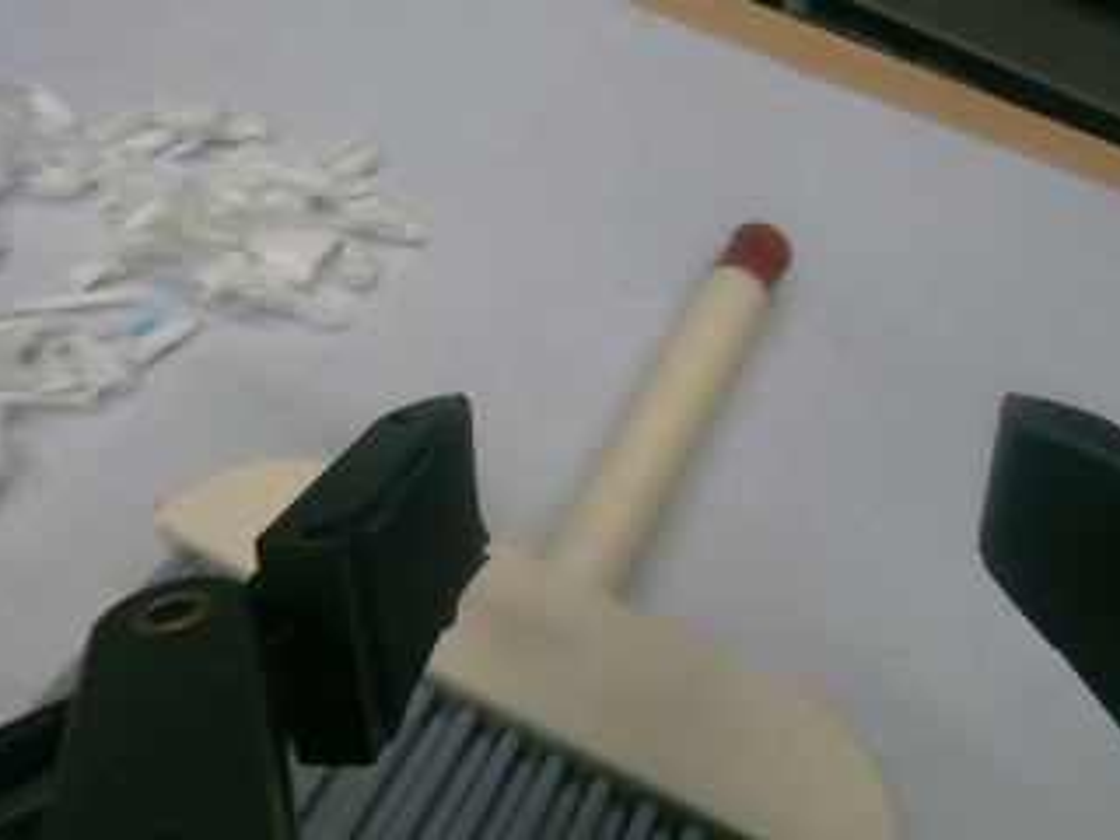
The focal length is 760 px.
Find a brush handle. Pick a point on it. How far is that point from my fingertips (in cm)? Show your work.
Where the fingertips would meet: at (730, 478), depth ≈ 11.2 cm
Brush handle: at (607, 530), depth ≈ 18.4 cm
Forward = object depth - fingertip depth = 18.4 - 11.2 = 7.2 cm
Right of the fingertips ≈ -2.4 cm
Down from the fingertips ≈ 1.8 cm
Distance = √(forward² + right² + down²) = √(7.2² + (-2.4)² + 1.8²) = 7.8 cm
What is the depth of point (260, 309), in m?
0.21
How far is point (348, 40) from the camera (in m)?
0.30
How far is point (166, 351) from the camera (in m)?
0.20
